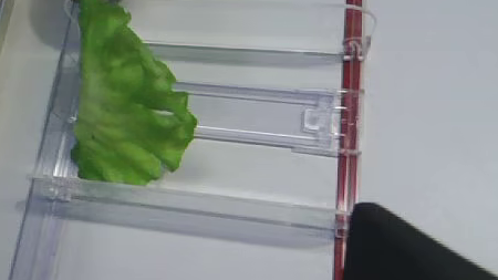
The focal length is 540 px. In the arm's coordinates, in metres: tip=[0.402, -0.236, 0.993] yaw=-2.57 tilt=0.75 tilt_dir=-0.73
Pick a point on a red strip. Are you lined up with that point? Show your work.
Red strip: at (352, 86)
Going straight down, the gripper lands at: (249, 272)
Offset right in the image ~ 0.065 m
Offset up in the image ~ 0.106 m
Image right, in the arm's axes = (cos(yaw), sin(yaw)) = (cos(-2.57), sin(-2.57)) = (-0.841, -0.541)
Image up, in the arm's axes = (-sin(yaw), cos(yaw)) = (0.541, -0.841)
Move = offset right * image right + offset up * image up = 0.065 * (-0.841, -0.541) + 0.106 * (0.541, -0.841) = (0.003, -0.124) m
Goal = tip + move = (0.402, -0.236) + (0.003, -0.124) = (0.405, -0.360) m
Length of the move = sqrt(0.003**2 + (-0.124)**2) = 0.124 m
Lined up (within 0.02 m)? 0.124 >= 0.02, so no
